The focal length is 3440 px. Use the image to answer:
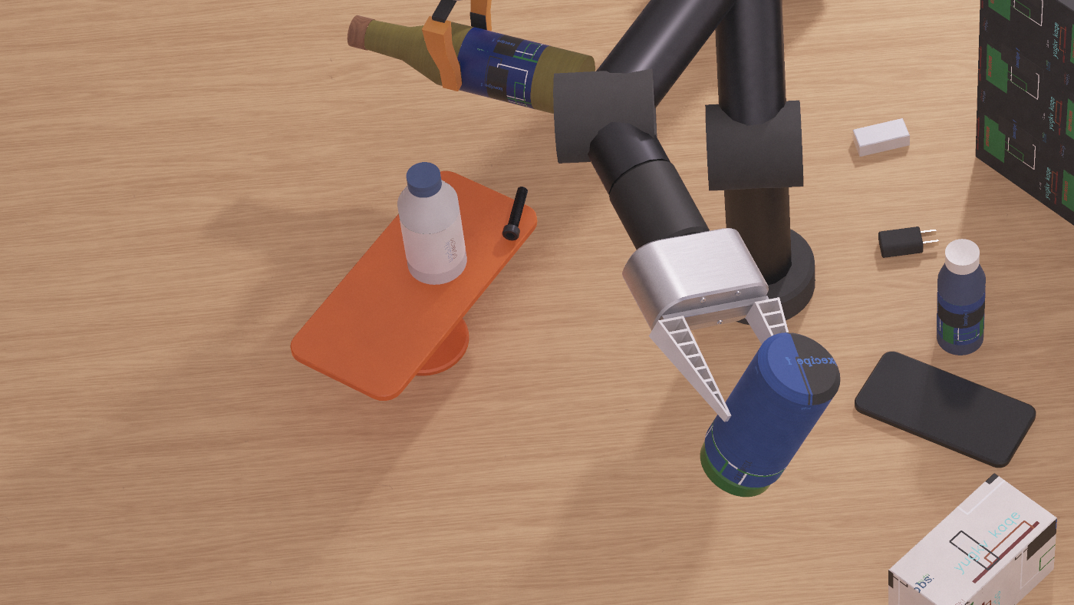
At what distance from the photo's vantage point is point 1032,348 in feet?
10.143

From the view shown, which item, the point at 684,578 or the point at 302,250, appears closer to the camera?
the point at 684,578

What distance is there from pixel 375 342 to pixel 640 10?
533 mm

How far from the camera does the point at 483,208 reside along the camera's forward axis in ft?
10.258

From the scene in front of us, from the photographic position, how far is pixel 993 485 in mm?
2907

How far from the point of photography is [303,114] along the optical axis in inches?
131.40

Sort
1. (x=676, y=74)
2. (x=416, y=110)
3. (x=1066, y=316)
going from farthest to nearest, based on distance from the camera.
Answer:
(x=416, y=110)
(x=1066, y=316)
(x=676, y=74)

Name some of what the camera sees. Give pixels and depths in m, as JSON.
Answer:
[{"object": "block", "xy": [881, 137], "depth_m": 3.240}, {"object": "bottle", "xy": [960, 299], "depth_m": 3.031}]

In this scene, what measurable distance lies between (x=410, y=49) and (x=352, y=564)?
1.642 feet

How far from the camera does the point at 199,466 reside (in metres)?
3.083

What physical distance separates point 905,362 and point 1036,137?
244 millimetres

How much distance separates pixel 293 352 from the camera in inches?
119.72

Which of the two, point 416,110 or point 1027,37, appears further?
point 416,110

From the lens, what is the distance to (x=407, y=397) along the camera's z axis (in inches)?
122.57

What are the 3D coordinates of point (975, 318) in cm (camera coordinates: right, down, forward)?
(38.9, 1.4, 305.6)

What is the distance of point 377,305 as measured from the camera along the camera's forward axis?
10.058 ft

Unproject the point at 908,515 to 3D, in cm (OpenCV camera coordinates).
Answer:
(32.3, 18.5, 298.9)

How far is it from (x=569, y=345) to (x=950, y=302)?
1.151ft
